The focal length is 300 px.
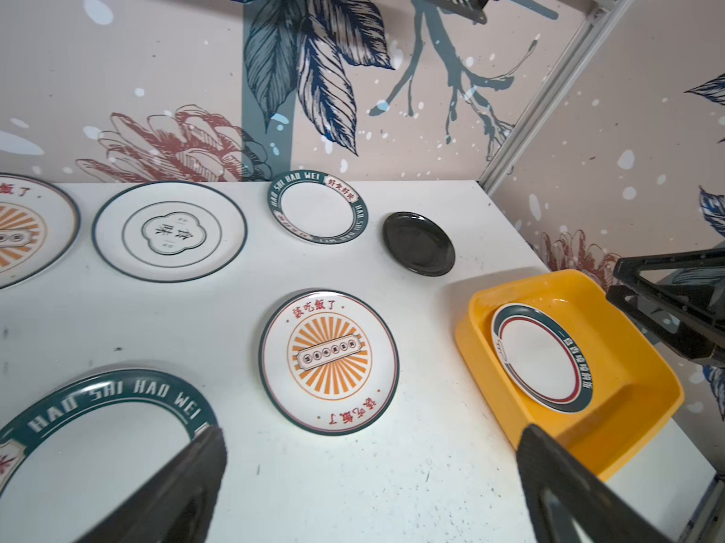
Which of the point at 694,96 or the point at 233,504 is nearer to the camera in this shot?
the point at 233,504

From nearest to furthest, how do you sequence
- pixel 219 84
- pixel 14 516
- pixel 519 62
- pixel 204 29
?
1. pixel 14 516
2. pixel 204 29
3. pixel 219 84
4. pixel 519 62

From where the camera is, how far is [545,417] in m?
0.448

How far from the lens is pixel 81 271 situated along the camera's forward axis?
37.2 centimetres

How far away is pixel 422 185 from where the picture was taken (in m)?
0.735

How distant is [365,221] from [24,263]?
44.6cm

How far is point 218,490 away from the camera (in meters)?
0.095

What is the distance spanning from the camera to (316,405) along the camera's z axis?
0.363 metres

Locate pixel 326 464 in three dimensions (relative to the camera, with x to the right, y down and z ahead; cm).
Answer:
(-3.8, 19.4, 33.5)

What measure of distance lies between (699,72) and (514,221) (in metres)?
0.412

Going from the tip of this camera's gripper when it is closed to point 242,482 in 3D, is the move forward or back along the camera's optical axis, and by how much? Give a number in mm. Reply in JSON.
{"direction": "forward", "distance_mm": 209}

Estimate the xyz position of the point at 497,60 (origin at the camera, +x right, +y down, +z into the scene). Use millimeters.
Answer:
(271, -395, 595)

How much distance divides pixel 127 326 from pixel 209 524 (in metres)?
0.344

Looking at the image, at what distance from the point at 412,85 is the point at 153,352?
571 millimetres

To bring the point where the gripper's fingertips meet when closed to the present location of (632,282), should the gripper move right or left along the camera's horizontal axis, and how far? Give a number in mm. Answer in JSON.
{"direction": "right", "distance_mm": 203}

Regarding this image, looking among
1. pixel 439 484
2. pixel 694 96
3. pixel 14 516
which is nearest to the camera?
pixel 14 516

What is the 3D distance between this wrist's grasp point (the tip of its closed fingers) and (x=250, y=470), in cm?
28.0

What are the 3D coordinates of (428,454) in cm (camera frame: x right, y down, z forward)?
(8.1, 20.7, 37.3)

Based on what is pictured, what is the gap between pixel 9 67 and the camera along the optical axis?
345 millimetres

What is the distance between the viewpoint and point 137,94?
411 mm

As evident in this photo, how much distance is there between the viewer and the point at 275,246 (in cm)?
48.6

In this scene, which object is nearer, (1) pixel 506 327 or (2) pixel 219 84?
(2) pixel 219 84

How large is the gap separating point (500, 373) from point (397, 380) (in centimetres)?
13.2

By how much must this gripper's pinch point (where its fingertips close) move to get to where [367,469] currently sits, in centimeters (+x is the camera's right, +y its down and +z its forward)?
(0.4, 15.7, 24.8)

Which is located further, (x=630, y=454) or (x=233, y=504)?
(x=630, y=454)

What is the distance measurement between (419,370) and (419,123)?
0.475 meters

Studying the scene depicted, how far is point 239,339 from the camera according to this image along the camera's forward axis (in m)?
0.384
